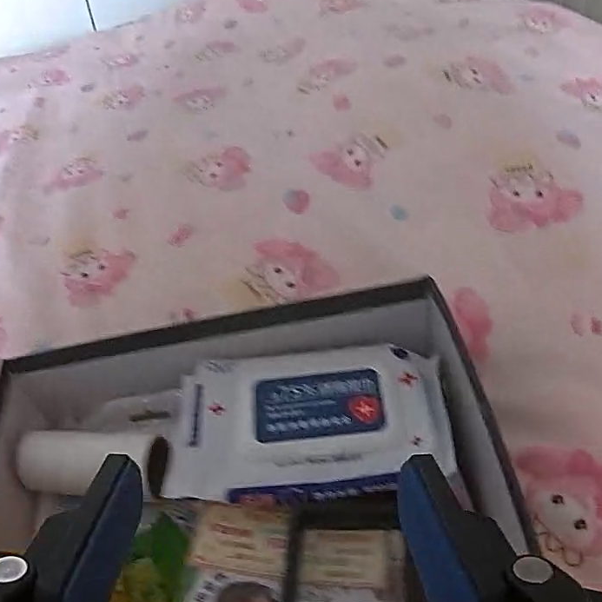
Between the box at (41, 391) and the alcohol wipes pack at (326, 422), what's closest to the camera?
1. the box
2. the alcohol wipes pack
2. the alcohol wipes pack
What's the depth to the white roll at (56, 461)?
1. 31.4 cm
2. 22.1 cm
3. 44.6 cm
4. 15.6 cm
1. 31.4 cm
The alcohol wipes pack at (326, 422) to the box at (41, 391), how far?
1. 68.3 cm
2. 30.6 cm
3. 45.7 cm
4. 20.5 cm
4. 20.5 cm
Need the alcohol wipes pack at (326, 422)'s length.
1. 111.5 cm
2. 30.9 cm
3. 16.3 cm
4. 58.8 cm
3. 16.3 cm
